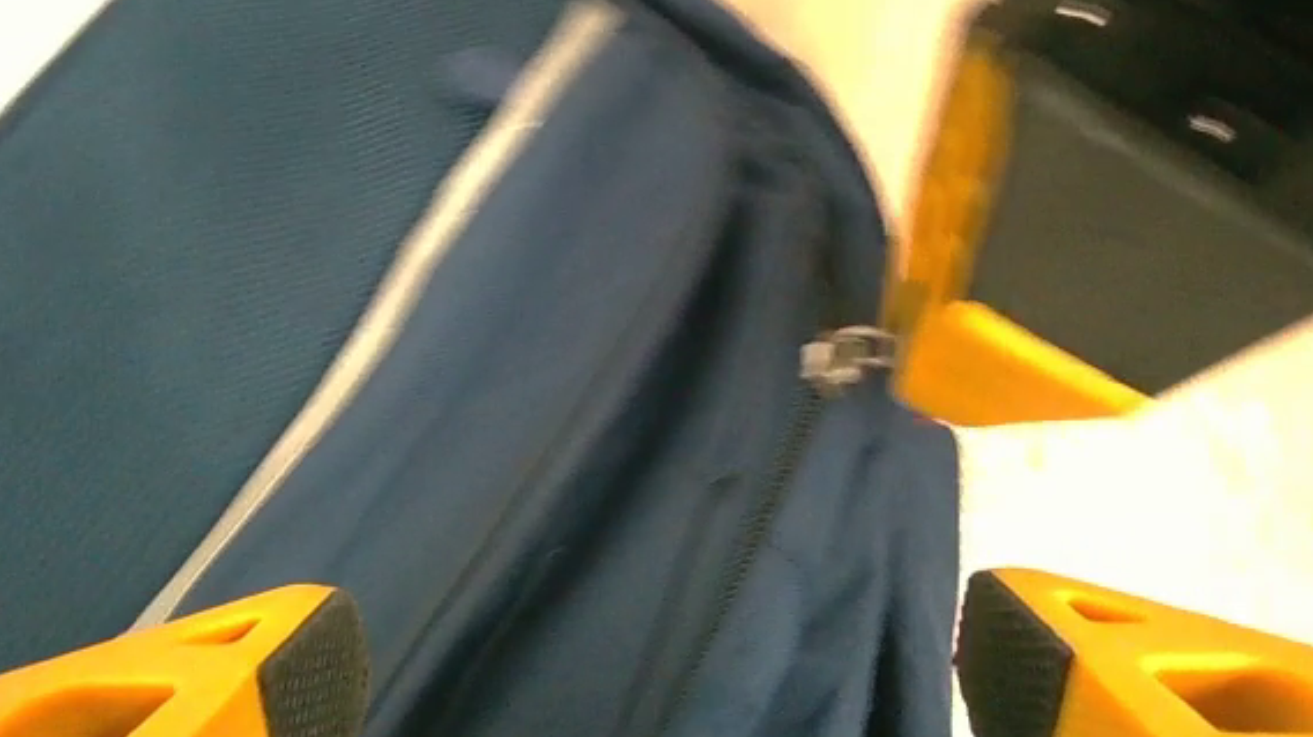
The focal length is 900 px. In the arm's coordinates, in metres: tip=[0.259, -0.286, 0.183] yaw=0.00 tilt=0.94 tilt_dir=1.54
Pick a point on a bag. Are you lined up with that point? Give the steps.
Bag: at (384, 246)
Going straight down, the gripper lands at: (633, 672)
Offset right in the image: about -0.054 m
Offset up in the image: about 0.083 m
Image right, in the arm's axes = (cos(yaw), sin(yaw)) = (cos(0.00), sin(0.00)) = (1.000, 0.000)
Image up, in the arm's axes = (-sin(yaw), cos(yaw)) = (0.000, 1.000)
Move = offset right * image right + offset up * image up = -0.054 * (1.000, 0.000) + 0.083 * (0.000, 1.000) = (-0.054, 0.083) m
Goal = tip + move = (0.259, -0.286) + (-0.054, 0.083) = (0.205, -0.203) m
Distance to move = sqrt((-0.054)^2 + 0.083^2) = 0.099 m
Lined up (within 0.02 m)? 0.099 >= 0.02, so no
